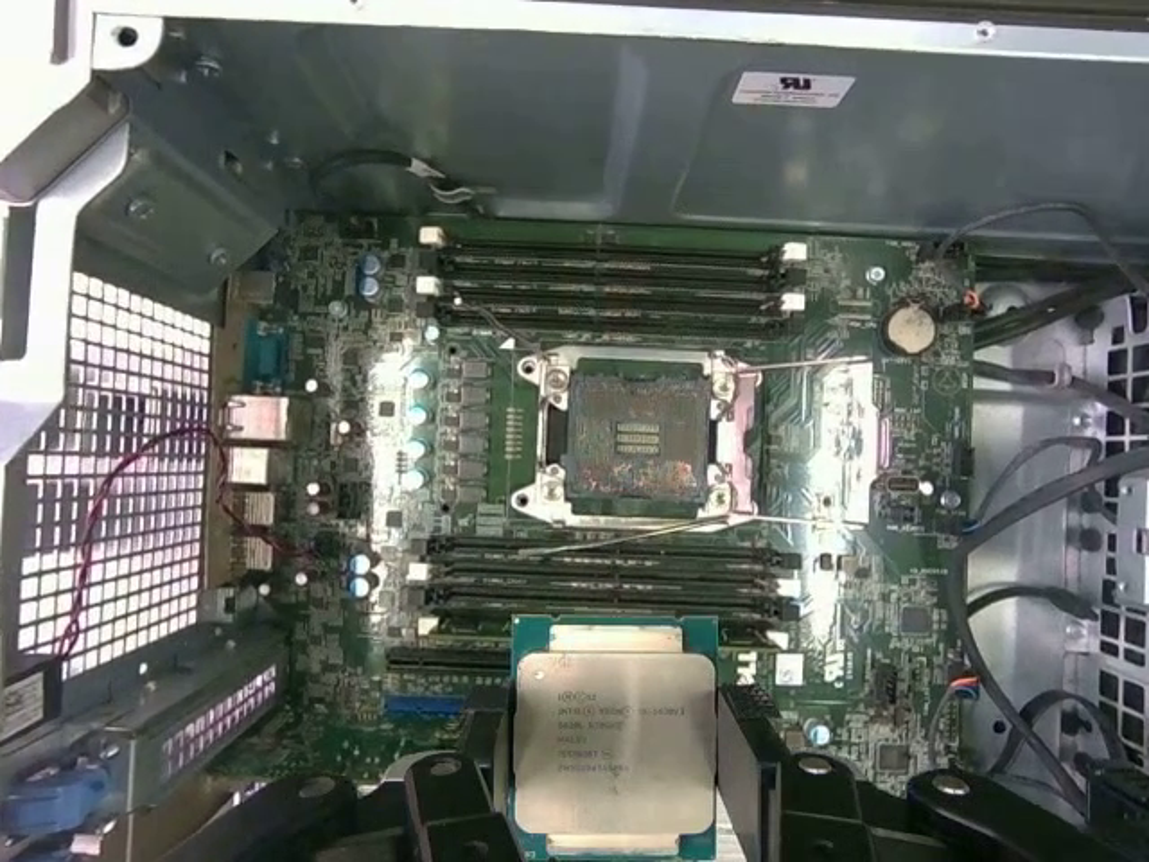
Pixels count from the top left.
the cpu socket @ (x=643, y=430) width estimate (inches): 3
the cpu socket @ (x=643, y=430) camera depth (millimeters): 299
